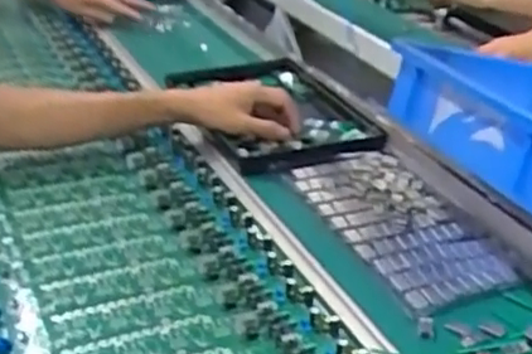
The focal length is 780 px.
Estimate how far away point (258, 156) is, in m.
1.005
